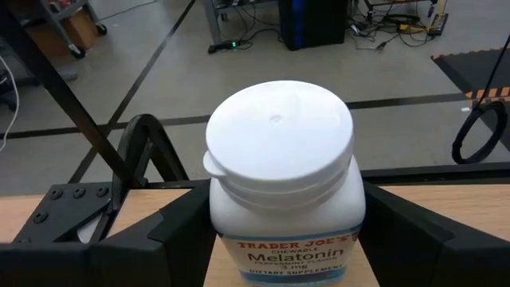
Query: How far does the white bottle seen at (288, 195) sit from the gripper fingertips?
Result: 0.044 m
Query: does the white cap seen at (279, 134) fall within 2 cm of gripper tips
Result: nope
